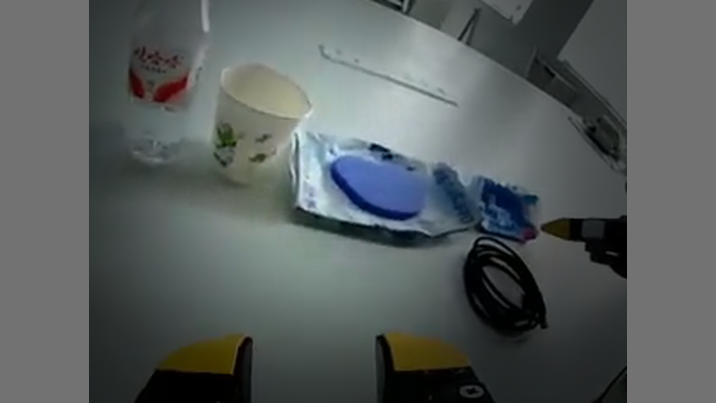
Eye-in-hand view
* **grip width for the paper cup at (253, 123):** 6.3 centimeters
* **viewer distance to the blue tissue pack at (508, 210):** 42.7 centimeters
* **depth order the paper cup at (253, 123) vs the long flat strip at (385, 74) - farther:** the long flat strip
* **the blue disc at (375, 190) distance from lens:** 34.1 centimeters
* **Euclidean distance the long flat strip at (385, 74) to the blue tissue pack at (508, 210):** 31.4 centimeters
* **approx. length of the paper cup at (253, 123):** 9.1 centimeters
